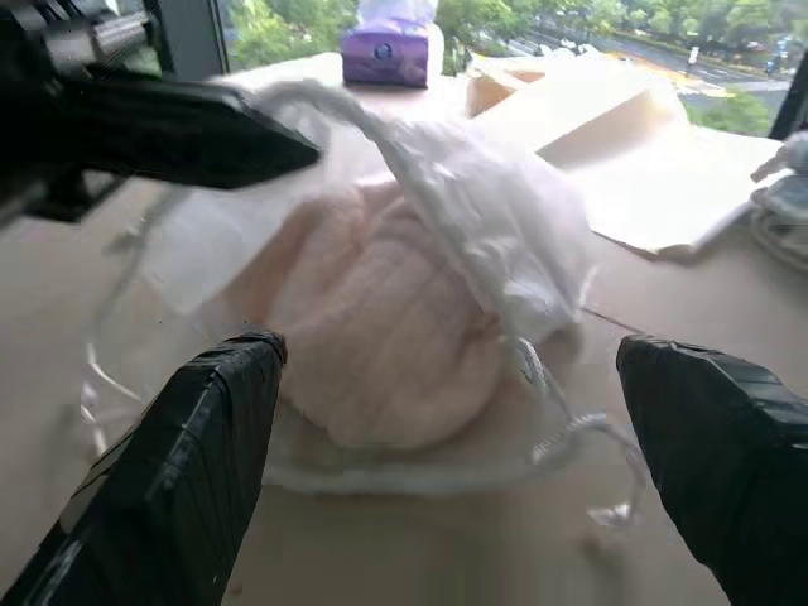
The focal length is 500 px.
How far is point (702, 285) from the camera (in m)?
0.272
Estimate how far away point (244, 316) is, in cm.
19.6
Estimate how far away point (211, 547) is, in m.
0.064
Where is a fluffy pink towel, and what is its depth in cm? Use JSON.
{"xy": [394, 346], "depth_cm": 15.1}
